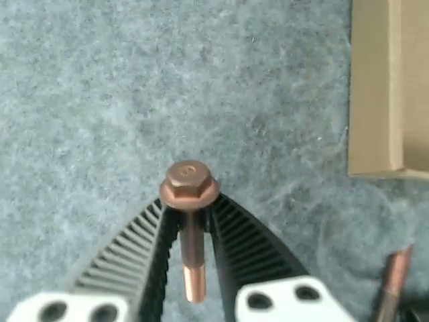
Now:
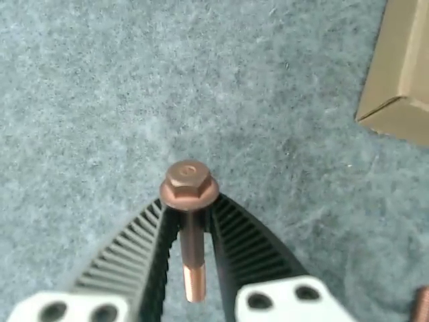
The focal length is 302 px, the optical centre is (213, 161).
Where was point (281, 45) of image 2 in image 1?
[246, 18]
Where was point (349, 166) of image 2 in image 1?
[319, 138]
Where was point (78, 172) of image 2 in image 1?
[47, 162]
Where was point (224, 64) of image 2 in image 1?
[189, 42]
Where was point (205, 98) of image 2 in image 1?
[171, 79]
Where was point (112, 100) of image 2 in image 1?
[76, 86]
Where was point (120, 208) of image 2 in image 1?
[92, 196]
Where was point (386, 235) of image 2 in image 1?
[357, 205]
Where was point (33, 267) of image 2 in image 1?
[11, 260]
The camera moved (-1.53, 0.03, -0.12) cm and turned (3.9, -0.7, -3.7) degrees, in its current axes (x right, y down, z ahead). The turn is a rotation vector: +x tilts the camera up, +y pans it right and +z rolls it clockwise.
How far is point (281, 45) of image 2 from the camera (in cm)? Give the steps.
Same point in image 1: (246, 18)
Lens distortion: small
Without the rotation = (246, 18) rotated by (-3.9, 0.7, 3.7) degrees = (257, 45)
Parallax in x = 257 - 281 = -24 px
Pixels from centre = 257 - 213 = 44 px
Depth = (focal length * move right - pixels from centre * move ahead) / parallax = (302 * (-1.53) - 44 * (-0.12)) / (-24) = (-462.06 - (-5.28)) / (-24) = -456.78 / (-24) = 19.0 cm
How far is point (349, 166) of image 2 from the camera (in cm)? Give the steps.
Same point in image 1: (319, 138)
Lens distortion: small
Without the rotation = (319, 138) rotated by (-3.9, 0.7, 3.7) degrees = (324, 166)
Parallax in x = 324 - 349 = -25 px
Pixels from centre = 324 - 213 = 111 px
Depth = (focal length * move right - pixels from centre * move ahead) / parallax = (302 * (-1.53) - 111 * (-0.12)) / (-25) = (-462.06 - (-13.32)) / (-25) = -448.74 / (-25) = 17.9 cm
